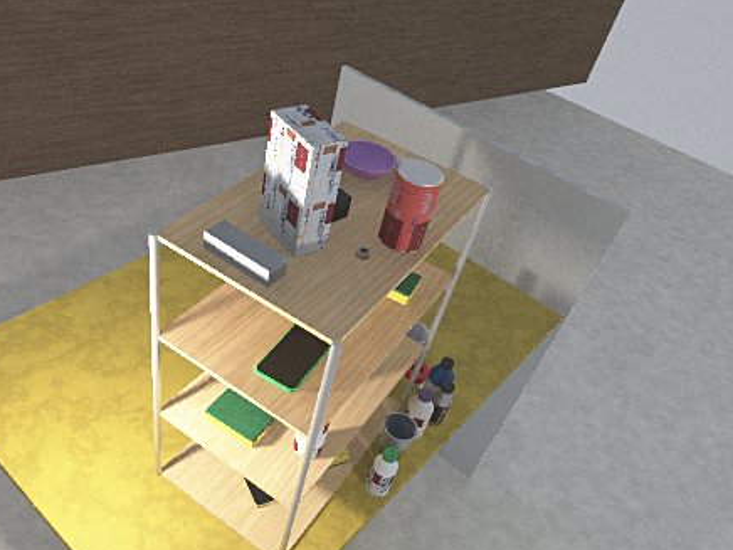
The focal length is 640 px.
Range to the cup at <399, 429> in metres? Roughly is fine. Tell me briefly.
1.4 m, roughly.

Range to the bowl at <369, 160> in metres? Roughly is fine. Tell me briefly.
1.1 m, roughly.

Range to the can at <411, 206> in metres? Roughly is fine. Tell me briefly.
0.9 m, roughly.

Range to the sponge at <239, 417> in metres? Roughly is fine. Tell me briefly.
1.1 m, roughly.

Range to the spot at pixel <431, 518> in metres? Roughly is fine. Tell me briefly.
2.3 m, roughly.

